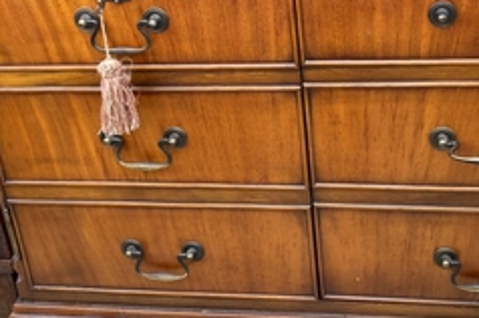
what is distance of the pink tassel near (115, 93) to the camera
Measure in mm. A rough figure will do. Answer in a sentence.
Its depth is about 1119 millimeters.
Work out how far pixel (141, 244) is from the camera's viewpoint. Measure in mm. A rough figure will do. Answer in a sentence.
I'd say 1263 millimeters.
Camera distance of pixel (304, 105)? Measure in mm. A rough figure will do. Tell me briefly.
1142 millimeters.
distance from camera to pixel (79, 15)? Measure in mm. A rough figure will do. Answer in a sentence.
Its depth is about 1132 millimeters.
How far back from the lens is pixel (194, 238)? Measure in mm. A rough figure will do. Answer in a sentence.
I'd estimate 1246 millimeters.
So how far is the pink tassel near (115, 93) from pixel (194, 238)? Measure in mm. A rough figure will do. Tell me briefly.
~238 millimeters
